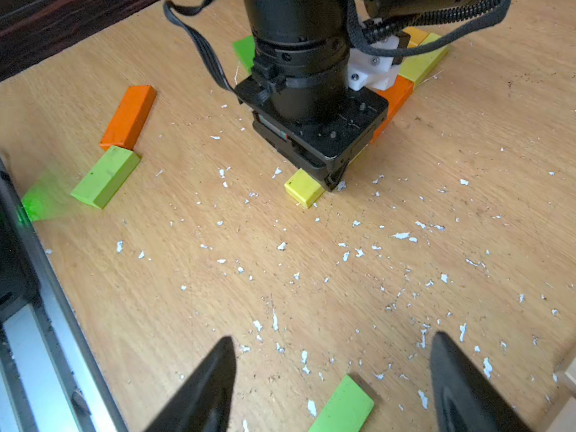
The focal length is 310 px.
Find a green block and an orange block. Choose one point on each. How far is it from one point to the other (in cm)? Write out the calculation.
Green block: pixel (93, 192), depth ≈ 30.1 cm
Orange block: pixel (130, 117), depth ≈ 35.3 cm
Offset in the image plane ≈ 7.7 cm
Depth offset = 35.3 - 30.1 = 5.2 cm
Distance = sqrt(offset in the image plane^2 + depth offset^2) = sqrt(7.7^2 + 5.2^2) = 9.3 cm
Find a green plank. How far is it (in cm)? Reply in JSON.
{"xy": [242, 49], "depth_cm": 40.8}
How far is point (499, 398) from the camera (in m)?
0.069
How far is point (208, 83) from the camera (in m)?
0.397
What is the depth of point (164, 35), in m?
0.459
